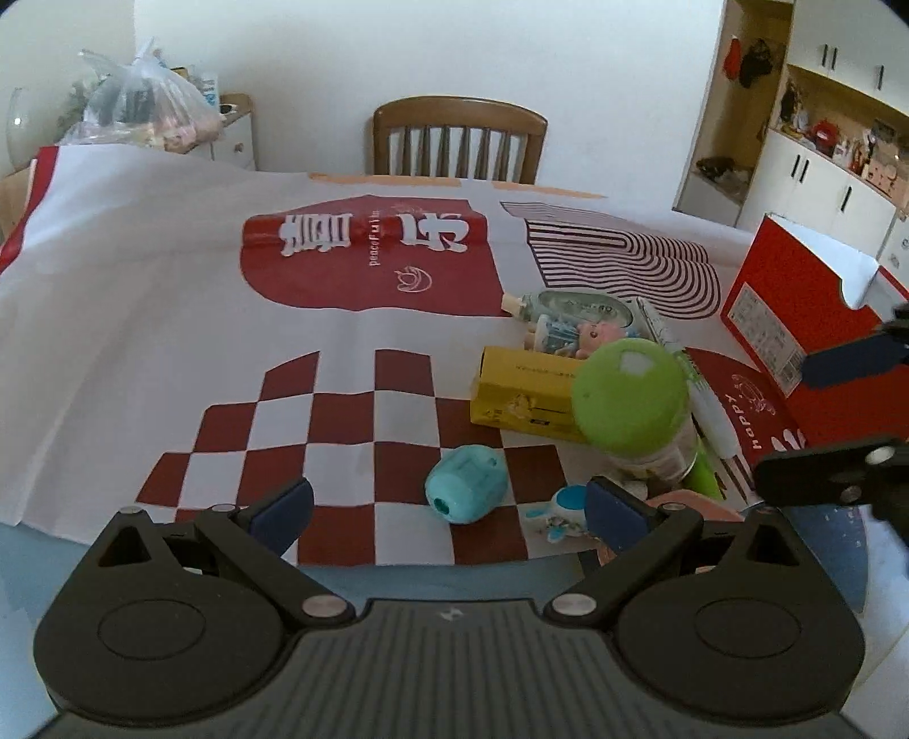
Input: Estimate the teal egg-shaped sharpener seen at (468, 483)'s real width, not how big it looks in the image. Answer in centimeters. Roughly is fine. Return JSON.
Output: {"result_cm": 4}
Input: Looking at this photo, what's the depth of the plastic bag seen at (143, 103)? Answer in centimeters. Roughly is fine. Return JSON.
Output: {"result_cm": 45}
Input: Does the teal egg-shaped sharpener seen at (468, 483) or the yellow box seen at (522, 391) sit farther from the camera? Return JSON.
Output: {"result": "yellow box"}
